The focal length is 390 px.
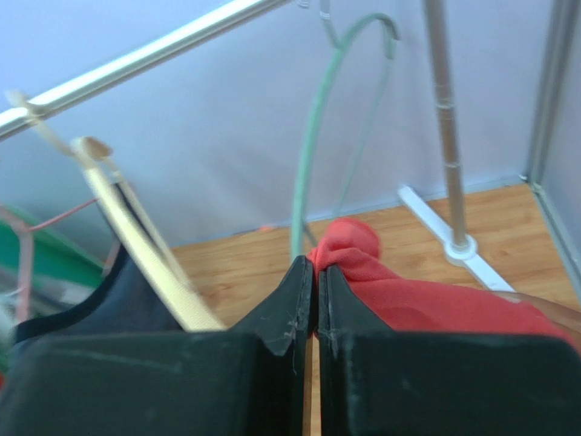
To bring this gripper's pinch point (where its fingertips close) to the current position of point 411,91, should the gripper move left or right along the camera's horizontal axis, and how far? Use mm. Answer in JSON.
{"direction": "right", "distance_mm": 192}

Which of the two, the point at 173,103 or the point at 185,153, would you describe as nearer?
the point at 173,103

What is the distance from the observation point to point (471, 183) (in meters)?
0.795

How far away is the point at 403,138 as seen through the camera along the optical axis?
2.352 ft

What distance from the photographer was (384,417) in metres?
0.030

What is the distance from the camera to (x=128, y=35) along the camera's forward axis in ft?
1.925

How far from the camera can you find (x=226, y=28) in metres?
0.321

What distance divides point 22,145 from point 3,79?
0.458ft

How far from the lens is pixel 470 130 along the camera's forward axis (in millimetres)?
697

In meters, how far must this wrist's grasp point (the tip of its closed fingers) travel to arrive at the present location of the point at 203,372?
0.118

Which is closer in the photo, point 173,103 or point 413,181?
point 173,103

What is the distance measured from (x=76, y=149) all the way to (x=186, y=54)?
0.303m

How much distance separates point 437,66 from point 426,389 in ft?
1.470

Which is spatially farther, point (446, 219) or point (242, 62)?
point (446, 219)

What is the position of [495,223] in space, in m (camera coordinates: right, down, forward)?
(0.396, 0.011, 0.721)

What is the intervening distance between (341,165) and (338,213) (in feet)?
0.456

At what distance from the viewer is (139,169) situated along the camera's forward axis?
0.802 metres

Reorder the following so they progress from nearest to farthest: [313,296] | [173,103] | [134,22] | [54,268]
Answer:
[313,296] → [134,22] → [173,103] → [54,268]

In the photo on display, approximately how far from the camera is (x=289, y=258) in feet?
2.776

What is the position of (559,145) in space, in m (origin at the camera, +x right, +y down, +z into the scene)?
(0.464, -0.126, 0.634)

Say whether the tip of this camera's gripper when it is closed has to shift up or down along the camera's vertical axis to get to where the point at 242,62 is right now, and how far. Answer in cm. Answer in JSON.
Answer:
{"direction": "up", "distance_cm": 26.2}

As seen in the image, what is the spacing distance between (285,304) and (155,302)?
1.616 ft

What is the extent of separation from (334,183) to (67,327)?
554mm

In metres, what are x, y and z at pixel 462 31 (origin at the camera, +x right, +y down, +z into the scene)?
(0.256, -0.278, 0.558)

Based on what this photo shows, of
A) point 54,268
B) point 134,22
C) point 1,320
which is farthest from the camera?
point 54,268

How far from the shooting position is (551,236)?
667 millimetres

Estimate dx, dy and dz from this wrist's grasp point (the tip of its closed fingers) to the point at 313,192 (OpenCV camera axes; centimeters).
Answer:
(4.1, -7.2, 68.6)
